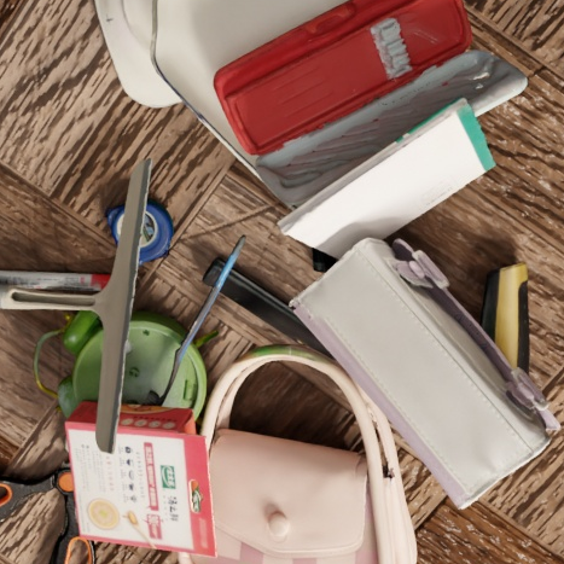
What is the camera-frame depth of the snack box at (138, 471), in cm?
93.0
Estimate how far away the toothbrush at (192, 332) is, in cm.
92.7
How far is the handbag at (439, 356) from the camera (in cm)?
86.3
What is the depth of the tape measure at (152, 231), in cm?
96.1
